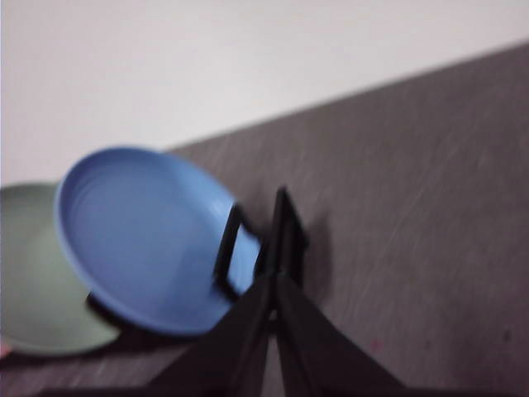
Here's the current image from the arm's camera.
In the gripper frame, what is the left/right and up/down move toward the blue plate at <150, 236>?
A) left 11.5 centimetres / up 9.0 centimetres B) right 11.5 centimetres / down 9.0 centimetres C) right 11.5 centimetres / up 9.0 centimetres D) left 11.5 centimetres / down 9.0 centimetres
D) left 11.5 centimetres / down 9.0 centimetres
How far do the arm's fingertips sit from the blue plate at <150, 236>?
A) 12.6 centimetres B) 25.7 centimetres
B) 25.7 centimetres
